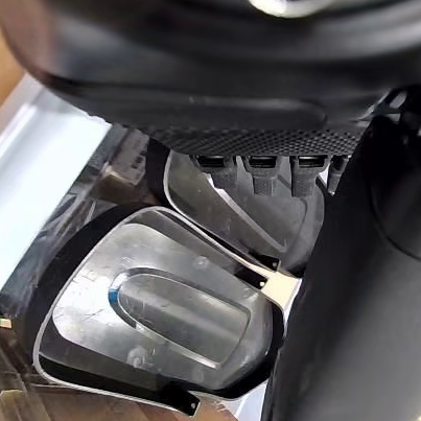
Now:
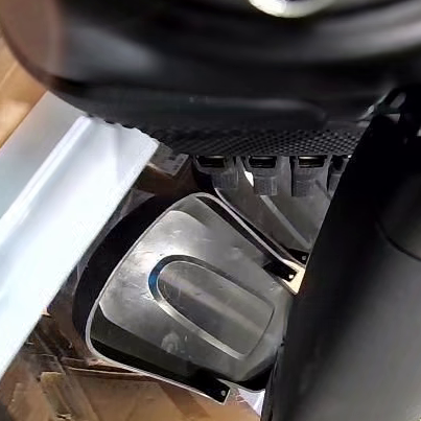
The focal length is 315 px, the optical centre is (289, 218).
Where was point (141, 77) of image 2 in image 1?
on the gripper
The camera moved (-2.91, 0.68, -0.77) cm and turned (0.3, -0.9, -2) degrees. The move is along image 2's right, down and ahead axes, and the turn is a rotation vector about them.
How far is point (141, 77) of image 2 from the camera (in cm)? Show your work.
Match in image 1: it moves with the camera, so can't triangulate
Estimated depth ≈ 5.6 cm
